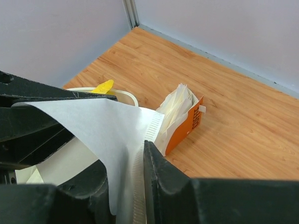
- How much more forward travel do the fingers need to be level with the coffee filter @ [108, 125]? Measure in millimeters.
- 5mm
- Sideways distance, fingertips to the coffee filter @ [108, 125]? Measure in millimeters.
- 10mm left
